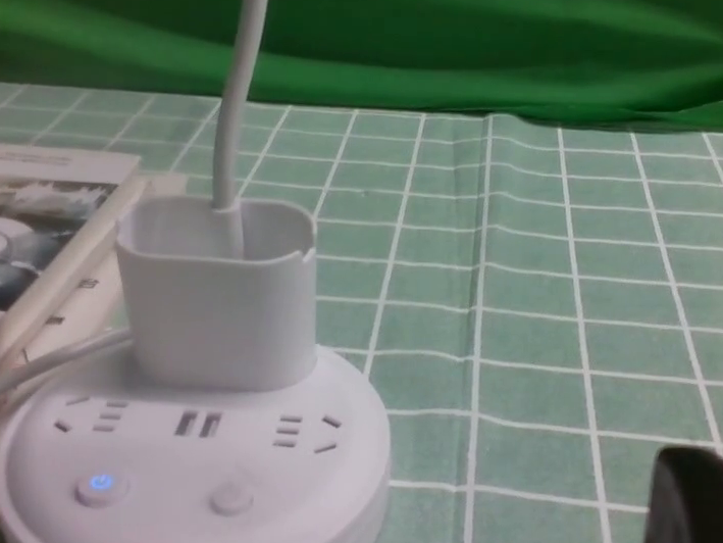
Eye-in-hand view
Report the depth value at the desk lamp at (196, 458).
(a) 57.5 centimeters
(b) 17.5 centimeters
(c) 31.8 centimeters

(c)

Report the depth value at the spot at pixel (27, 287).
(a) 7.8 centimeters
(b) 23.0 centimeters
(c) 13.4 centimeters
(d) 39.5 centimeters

(d)

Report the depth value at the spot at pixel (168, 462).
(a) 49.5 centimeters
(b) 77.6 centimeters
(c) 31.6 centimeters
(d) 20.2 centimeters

(c)

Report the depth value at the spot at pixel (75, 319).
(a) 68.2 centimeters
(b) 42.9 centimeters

(b)

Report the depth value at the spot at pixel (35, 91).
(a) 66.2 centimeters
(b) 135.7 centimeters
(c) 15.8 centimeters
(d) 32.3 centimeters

(a)

